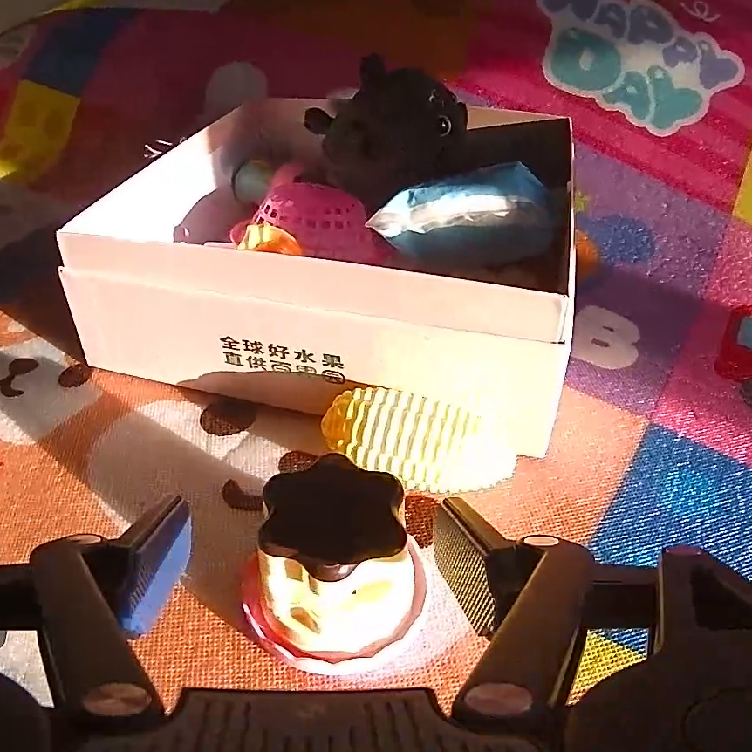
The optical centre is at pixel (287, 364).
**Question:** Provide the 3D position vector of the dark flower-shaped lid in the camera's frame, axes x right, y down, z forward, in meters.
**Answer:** (0.004, 0.042, 0.121)

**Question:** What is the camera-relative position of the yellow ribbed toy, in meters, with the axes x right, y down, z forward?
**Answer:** (0.031, 0.025, 0.202)

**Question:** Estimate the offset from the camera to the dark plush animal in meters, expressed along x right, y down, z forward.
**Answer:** (0.040, -0.110, 0.303)

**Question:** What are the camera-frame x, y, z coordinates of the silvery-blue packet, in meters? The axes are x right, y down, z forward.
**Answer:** (0.061, -0.056, 0.247)

